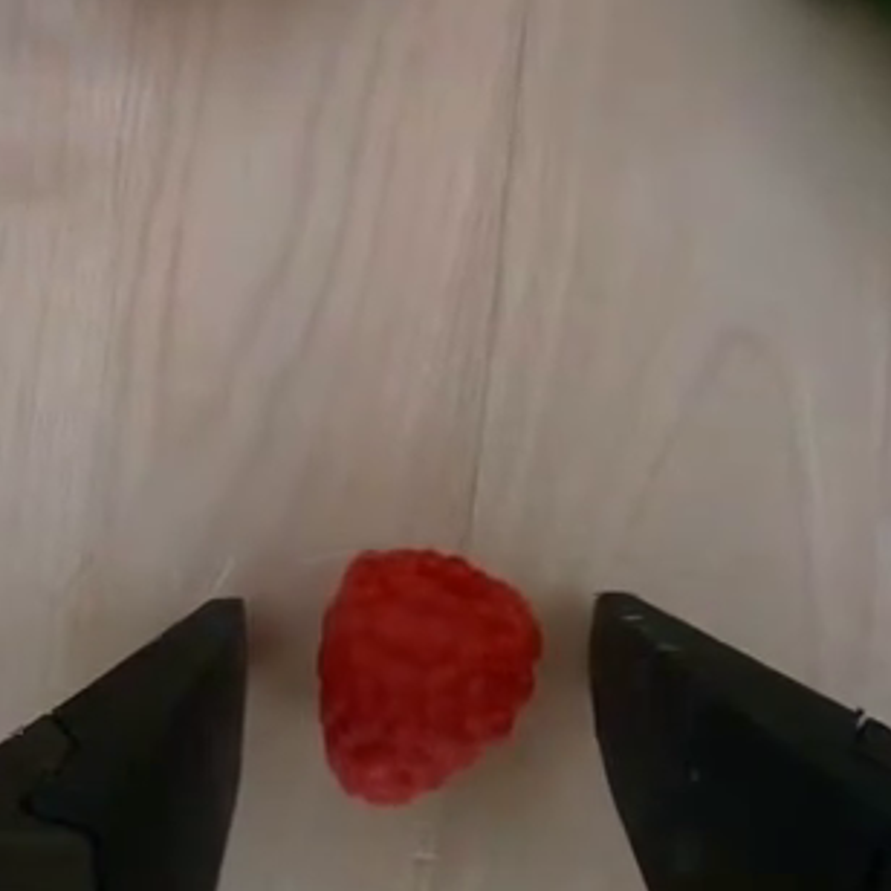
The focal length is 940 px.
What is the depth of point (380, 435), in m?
0.110
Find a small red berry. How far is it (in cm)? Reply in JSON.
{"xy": [429, 669], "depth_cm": 9.6}
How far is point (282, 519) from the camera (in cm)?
11.0
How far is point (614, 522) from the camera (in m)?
0.109
